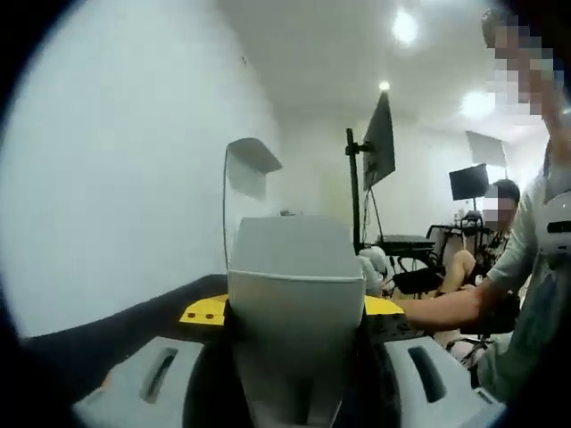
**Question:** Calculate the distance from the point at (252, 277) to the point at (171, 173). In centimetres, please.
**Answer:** 69.3 cm.

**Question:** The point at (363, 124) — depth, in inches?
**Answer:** 88.5 in.

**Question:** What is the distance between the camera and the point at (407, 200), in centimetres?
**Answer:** 216.3 cm.

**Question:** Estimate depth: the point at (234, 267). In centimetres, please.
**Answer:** 8.5 cm.

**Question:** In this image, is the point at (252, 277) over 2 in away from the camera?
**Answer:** Yes.

